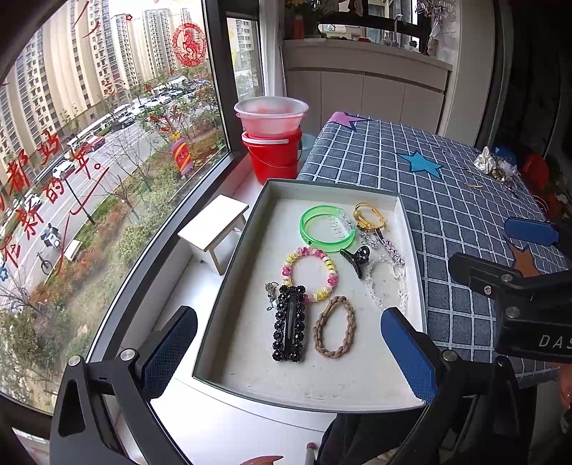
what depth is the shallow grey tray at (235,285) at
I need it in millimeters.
Depth: 240 millimeters.
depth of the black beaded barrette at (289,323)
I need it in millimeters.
Approximately 206 millimeters.
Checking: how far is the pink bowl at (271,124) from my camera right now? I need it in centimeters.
It's roughly 95.7 centimeters from the lens.
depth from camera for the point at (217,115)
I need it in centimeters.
It's roughly 103.3 centimeters from the lens.
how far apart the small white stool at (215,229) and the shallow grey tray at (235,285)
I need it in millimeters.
I'd say 640 millimeters.
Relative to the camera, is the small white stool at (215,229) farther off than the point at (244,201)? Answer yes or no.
No.
